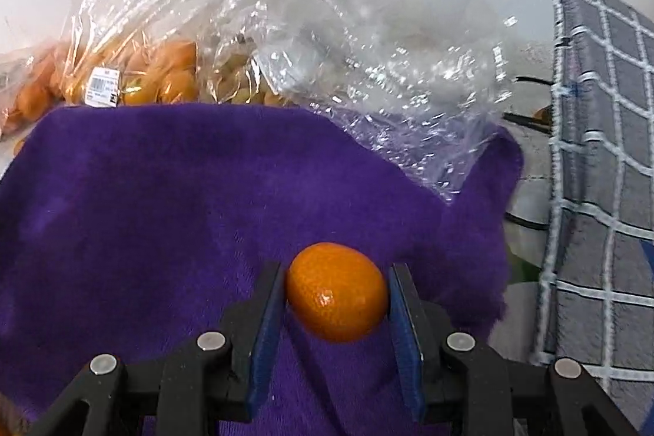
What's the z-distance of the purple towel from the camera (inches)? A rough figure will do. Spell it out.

Eight inches

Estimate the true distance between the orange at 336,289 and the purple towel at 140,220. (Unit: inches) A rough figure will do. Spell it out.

Six inches

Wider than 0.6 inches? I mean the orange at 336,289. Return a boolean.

True

